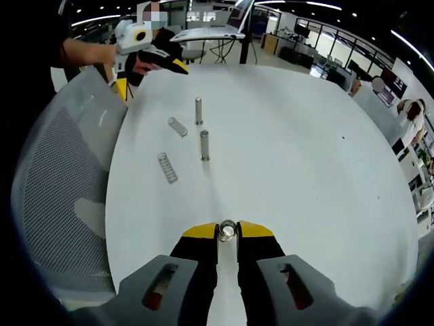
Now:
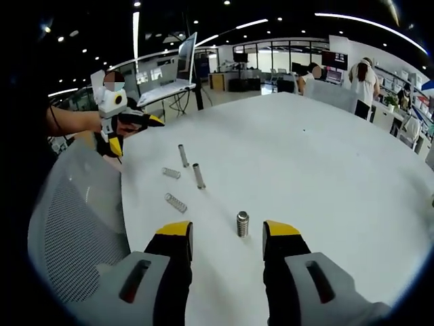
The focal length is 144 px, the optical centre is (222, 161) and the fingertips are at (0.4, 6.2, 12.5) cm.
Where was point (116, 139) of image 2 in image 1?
[125, 80]
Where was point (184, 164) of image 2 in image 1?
[197, 120]
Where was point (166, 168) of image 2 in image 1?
[174, 119]
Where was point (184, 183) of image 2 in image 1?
[187, 145]
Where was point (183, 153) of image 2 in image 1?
[199, 109]
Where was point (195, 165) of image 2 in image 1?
[204, 133]
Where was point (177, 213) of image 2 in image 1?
[164, 181]
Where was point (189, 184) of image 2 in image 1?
[193, 148]
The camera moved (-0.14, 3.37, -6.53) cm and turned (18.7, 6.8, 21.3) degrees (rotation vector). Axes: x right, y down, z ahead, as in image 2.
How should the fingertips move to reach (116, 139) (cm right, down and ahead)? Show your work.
Match in image 1: (125, 80)
Lens distortion: too large to triangulate
Depth by eye ≈ 22.3 cm
Right of the camera ≈ -20.5 cm
Down from the camera ≈ -4.2 cm
Offset = (right, down, depth) - fingertips = (-20.5, -4.2, 22.3) - (0.4, 6.2, 12.5) = (-20.9, -10.4, 9.8) cm
Between the fingers? no
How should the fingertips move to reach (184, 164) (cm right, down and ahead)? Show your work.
Match in image 1: (197, 120)
Lens distortion: small
Corrected for the turn = (197, 120) rotated by (-18.7, -6.8, -21.3) degrees = (175, 182)
Parallax in y = 182 - 164 = 18 px
Pixels from centre = 182 - 161 = 21 px
Depth = (focal length × move down - pixels from centre × move ahead) / parallax = (144 × 3.37 - 21 × (-6.53)) / 18 = (485.28 - (-137.13)) / 18 = 622.41 / 18 = 34.6 cm
Right of the camera ≈ -9.3 cm
Down from the camera ≈ 0.7 cm
Offset = (right, down, depth) - fingertips = (-9.3, 0.7, 34.6) - (0.4, 6.2, 12.5) = (-9.7, -5.5, 22.1) cm
Between the fingers? no
